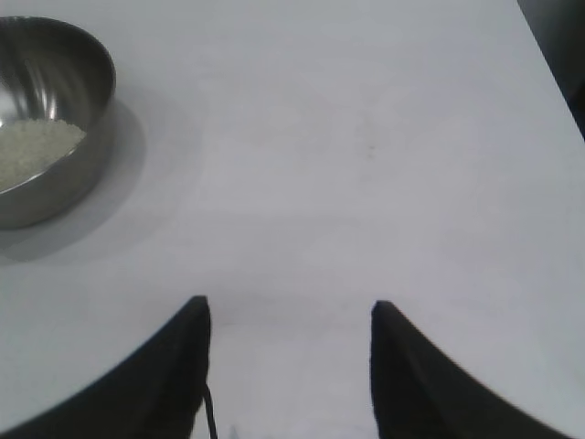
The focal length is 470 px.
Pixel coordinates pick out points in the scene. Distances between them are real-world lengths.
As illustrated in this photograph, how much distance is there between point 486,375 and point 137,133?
0.35m

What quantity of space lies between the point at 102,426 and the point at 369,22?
0.53 m

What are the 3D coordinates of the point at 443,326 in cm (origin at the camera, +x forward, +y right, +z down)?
(32.3, 10.1, 8.0)

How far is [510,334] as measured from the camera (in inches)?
12.53

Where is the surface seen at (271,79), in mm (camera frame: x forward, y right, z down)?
(478, -25, -133)

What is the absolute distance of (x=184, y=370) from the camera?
9.6 centimetres

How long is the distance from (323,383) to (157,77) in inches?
13.71

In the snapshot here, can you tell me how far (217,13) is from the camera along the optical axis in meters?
0.55

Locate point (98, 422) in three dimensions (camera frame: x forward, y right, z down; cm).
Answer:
(6.8, -2.8, 3.1)

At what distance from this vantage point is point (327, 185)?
39.7 centimetres

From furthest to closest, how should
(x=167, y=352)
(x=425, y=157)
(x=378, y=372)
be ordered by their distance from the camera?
(x=425, y=157), (x=378, y=372), (x=167, y=352)

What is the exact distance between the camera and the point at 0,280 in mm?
358

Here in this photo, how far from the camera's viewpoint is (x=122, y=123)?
449mm

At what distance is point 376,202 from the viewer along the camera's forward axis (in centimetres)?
38.4

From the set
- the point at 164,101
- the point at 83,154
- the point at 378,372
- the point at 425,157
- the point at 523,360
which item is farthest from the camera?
the point at 164,101

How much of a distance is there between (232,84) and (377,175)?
18.2 centimetres

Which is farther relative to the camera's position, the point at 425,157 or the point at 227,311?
the point at 425,157

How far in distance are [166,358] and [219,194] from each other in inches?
12.32

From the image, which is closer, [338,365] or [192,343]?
[192,343]

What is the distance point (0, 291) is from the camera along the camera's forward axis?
35.2 centimetres

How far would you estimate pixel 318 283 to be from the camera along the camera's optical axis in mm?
345

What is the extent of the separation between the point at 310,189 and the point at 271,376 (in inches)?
6.11

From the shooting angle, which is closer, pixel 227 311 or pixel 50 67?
pixel 227 311
